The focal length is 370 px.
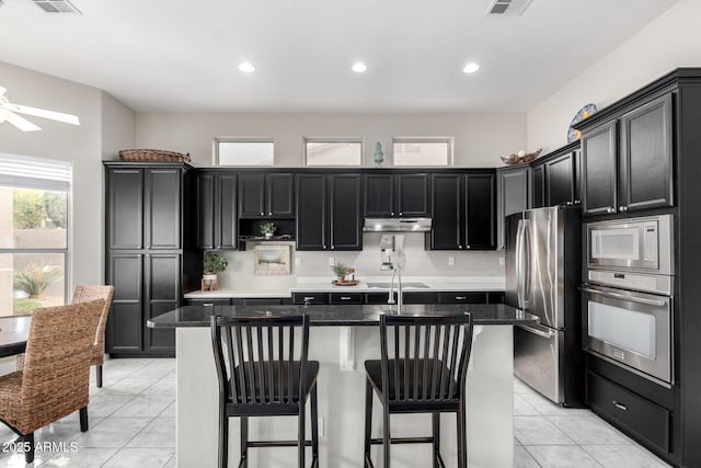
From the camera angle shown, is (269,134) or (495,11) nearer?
(495,11)

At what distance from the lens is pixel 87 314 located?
2.60m

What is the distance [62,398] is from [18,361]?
75 centimetres

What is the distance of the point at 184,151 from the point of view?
5102mm

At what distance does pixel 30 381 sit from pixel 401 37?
373 cm

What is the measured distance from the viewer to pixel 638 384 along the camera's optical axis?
259cm

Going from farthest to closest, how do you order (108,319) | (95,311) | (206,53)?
(108,319) > (206,53) > (95,311)

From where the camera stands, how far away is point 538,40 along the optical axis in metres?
3.28

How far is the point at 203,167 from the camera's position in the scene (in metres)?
4.99

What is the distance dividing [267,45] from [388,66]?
1203mm

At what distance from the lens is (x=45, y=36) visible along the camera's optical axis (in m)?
3.27

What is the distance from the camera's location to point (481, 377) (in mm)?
2256

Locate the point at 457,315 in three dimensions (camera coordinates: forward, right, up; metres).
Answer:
(1.80, 0.52, -0.40)

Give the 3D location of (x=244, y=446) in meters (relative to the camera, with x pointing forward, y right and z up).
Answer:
(2.08, -0.60, -1.20)

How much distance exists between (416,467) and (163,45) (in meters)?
3.94

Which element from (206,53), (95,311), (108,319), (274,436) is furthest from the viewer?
(108,319)

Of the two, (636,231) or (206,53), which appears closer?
(636,231)

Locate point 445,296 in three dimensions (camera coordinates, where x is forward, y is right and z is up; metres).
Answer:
(4.56, 1.17, -0.77)

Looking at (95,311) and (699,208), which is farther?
(95,311)

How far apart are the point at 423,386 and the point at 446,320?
0.35m

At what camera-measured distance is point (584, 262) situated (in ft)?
10.4

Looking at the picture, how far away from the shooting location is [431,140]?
5184 millimetres

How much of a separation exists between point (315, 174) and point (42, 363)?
330 centimetres
